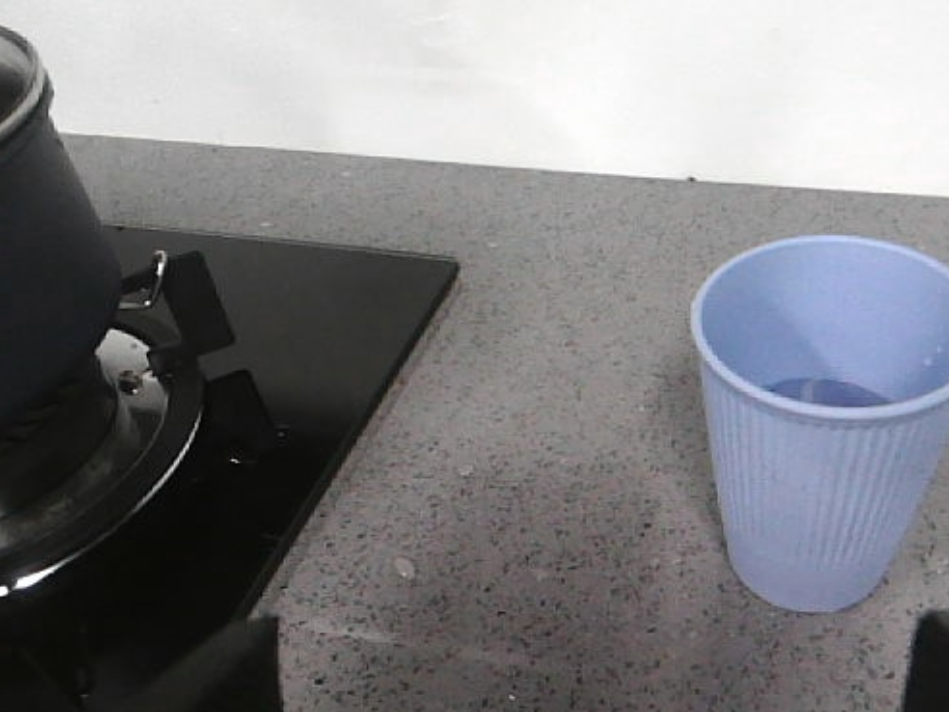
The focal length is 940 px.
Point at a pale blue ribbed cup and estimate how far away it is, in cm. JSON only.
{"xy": [861, 327], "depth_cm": 31.2}
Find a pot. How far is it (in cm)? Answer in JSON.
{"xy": [51, 274], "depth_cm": 31.9}
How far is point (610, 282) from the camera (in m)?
0.471
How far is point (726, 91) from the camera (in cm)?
49.2
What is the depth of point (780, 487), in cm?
27.2
